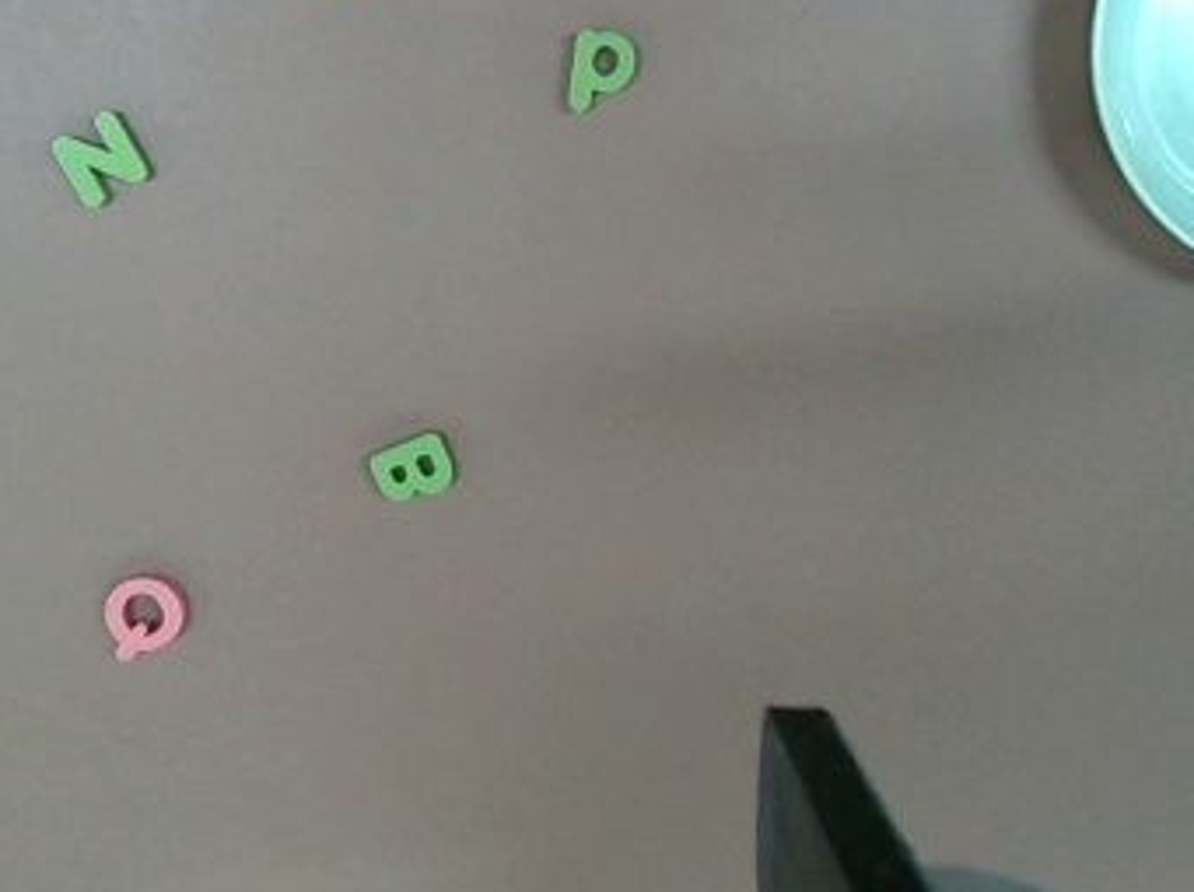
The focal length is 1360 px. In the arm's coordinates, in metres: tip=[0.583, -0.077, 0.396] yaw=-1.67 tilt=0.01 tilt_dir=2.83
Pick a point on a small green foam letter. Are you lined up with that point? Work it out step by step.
Small green foam letter: pixel (113, 159)
Going straight down, the gripper lands at: (427, 317)
Offset right in the image ≈ -0.125 m
Offset up in the image ≈ 0.068 m
Image right, in the arm's axes = (cos(yaw), sin(yaw)) = (cos(-1.67), sin(-1.67)) = (-0.099, -0.995)
Image up, in the arm's axes = (-sin(yaw), cos(yaw)) = (0.995, -0.099)
Move = offset right × image right + offset up × image up = -0.125 × (-0.099, -0.995) + 0.068 × (0.995, -0.099) = (0.080, 0.118) m
Goal = tip + move = (0.583, -0.077) + (0.080, 0.118) = (0.663, 0.041) m
Length of the move = √(0.080² + 0.118²) = 0.143 m
Lined up (within 0.02 m)? 0.143 ≥ 0.02, so no
